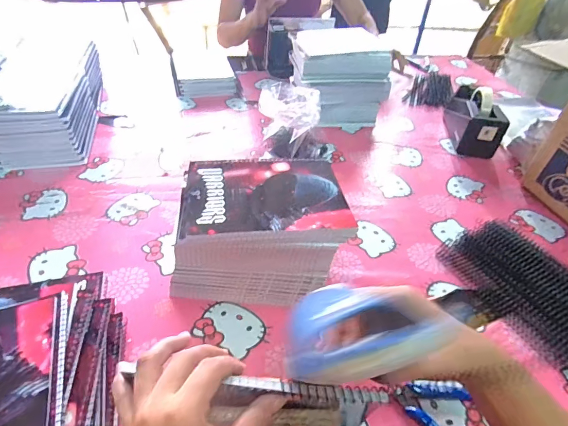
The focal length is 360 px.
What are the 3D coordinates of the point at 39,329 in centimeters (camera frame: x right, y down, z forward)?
(-24.2, 11.5, 35.0)

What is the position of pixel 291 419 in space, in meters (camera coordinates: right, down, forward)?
(0.005, 0.167, 0.302)

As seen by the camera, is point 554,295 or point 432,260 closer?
point 554,295

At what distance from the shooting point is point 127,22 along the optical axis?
159.0 centimetres

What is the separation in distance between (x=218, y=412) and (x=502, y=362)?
0.230m

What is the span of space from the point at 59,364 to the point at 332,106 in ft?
2.445

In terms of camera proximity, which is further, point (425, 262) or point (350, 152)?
point (350, 152)

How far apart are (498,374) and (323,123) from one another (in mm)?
690

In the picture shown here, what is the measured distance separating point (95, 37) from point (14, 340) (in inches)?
66.13

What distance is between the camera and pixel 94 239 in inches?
22.05

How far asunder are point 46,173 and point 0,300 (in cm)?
36.4

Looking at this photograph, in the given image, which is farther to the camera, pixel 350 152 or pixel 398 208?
pixel 350 152

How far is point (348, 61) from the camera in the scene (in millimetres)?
815

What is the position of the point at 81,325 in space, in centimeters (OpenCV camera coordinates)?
(-21.7, 12.0, 38.0)

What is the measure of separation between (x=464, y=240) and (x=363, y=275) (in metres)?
0.181

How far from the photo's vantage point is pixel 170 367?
0.845 feet

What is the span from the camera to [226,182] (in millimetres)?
473

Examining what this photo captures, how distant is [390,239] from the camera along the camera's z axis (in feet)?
2.037

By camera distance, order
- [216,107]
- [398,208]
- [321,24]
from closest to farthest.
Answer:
[398,208] < [216,107] < [321,24]

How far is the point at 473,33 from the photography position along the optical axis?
1.997 metres

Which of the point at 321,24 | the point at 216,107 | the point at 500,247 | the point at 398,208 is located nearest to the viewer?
the point at 500,247

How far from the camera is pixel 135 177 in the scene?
684 millimetres

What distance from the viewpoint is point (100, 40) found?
1604 mm
